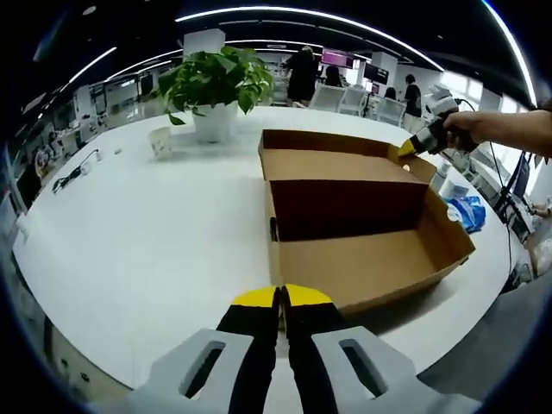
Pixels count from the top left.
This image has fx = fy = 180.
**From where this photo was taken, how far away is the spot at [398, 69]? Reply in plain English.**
Close to 4.113 m.

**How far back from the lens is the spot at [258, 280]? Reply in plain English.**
About 0.212 m.

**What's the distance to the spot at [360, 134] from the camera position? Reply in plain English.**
Around 0.698 m.

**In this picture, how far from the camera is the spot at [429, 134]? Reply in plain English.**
Estimated at 0.232 m.

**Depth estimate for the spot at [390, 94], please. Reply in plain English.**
The depth is 2.544 m.

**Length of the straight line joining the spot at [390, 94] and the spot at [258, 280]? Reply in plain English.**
The distance is about 3.824 m.

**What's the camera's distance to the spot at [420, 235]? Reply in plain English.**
Maybe 0.268 m.

